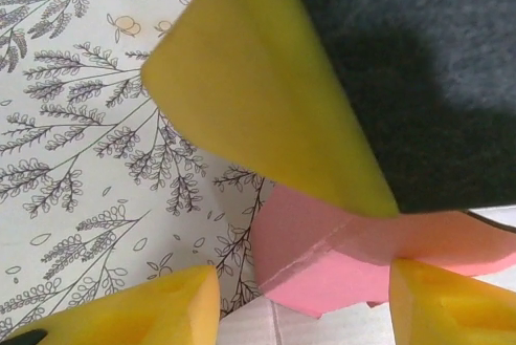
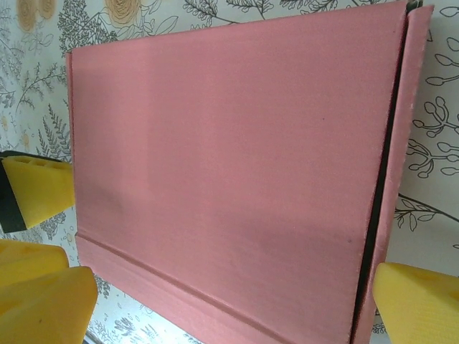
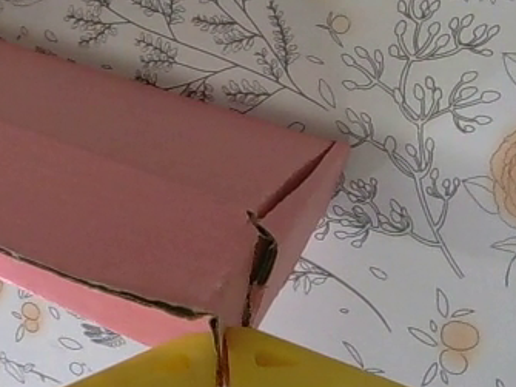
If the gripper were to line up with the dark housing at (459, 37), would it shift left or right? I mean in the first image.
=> Right.
